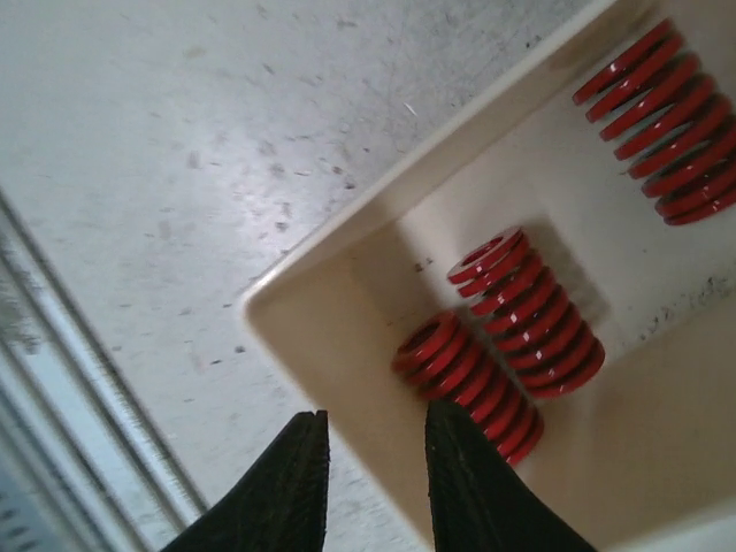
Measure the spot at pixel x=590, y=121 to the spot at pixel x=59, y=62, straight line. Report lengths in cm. Approximately 20.0 cm.
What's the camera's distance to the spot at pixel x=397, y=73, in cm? Approximately 15.6 cm.
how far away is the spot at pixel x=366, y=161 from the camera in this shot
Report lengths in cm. Approximately 16.5 cm.
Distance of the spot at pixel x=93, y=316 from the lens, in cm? Approximately 20.7 cm.
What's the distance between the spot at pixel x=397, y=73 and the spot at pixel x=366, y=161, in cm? Approximately 3.2 cm.
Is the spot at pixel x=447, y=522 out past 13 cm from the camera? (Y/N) N.
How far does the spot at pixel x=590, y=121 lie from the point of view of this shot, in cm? Approximately 13.9 cm.
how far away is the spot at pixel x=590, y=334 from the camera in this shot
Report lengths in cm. Approximately 14.4 cm.
